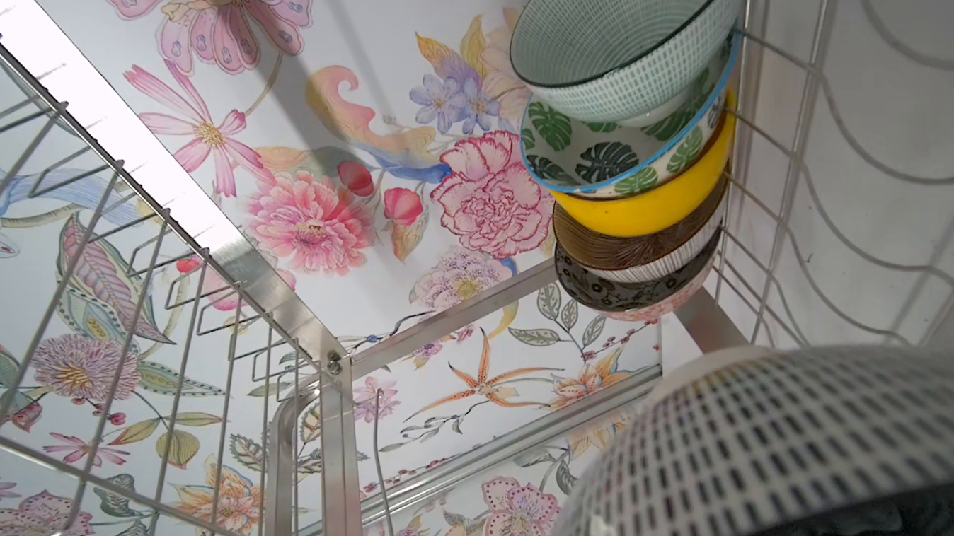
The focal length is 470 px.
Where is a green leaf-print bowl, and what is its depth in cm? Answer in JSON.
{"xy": [590, 160], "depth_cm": 29.7}
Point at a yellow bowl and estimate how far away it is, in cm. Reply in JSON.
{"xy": [647, 213], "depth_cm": 25.2}
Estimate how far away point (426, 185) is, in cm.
46.3
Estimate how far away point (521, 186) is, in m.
0.495
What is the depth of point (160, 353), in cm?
50.2
